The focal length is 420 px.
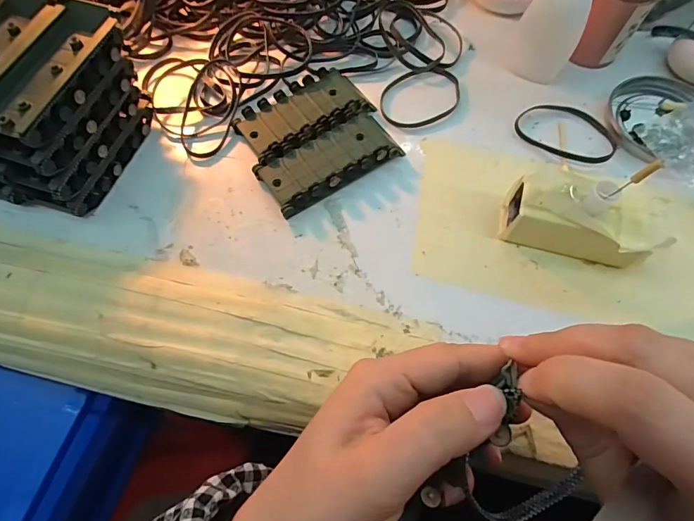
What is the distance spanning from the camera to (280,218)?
27.3cm

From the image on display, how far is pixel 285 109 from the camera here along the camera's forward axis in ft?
0.971

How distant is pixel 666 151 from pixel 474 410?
10.35 inches

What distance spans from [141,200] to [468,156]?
0.743 ft

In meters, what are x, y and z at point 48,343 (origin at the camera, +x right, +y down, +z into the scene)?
(-0.167, 0.046, 0.232)

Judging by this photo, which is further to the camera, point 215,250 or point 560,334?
point 215,250

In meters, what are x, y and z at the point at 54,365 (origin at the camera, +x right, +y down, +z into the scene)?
(-0.166, 0.059, 0.235)

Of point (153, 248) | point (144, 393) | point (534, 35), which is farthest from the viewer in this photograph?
point (534, 35)

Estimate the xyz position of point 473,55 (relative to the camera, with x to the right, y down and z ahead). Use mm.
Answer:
(102, -164, 338)

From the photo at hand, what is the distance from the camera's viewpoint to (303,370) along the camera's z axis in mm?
228

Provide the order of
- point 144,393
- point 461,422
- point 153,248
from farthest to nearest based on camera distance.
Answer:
1. point 153,248
2. point 144,393
3. point 461,422

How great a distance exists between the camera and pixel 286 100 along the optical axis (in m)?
0.299

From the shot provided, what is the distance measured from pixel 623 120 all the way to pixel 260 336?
0.999 ft

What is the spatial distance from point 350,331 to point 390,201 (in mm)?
94

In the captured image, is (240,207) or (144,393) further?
(240,207)

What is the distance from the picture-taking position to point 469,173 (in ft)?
0.957

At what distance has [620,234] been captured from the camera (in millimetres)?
234

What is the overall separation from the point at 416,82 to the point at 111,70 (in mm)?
211

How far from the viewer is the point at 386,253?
26.3 centimetres

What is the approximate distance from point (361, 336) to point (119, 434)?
0.955 ft

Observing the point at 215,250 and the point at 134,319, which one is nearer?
the point at 134,319

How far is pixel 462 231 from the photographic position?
27.0cm

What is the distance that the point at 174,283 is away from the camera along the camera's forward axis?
24.6cm
